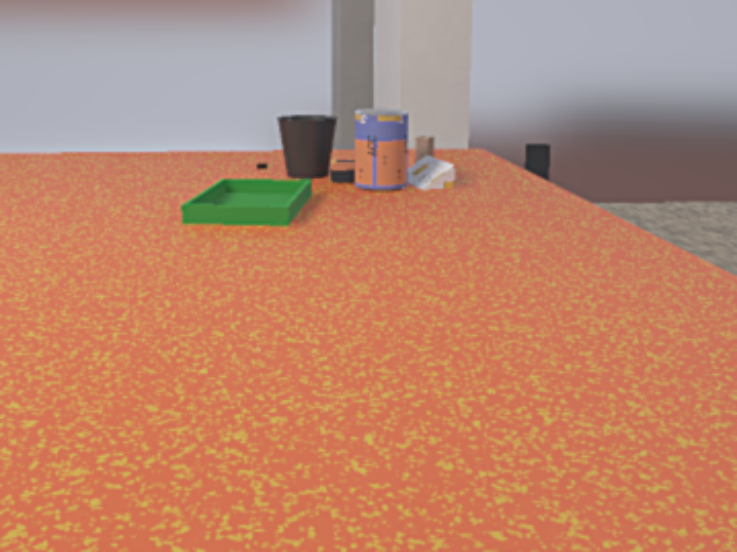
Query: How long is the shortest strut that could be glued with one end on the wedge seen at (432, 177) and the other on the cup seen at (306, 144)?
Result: 0.104 m
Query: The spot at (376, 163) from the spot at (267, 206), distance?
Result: 0.255 m
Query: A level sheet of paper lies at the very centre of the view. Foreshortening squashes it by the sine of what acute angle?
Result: 16°
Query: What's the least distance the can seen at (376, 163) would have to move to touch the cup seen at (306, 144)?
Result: 0.072 m
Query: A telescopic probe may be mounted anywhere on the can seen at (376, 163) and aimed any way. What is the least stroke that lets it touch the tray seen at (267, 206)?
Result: 0.079 m
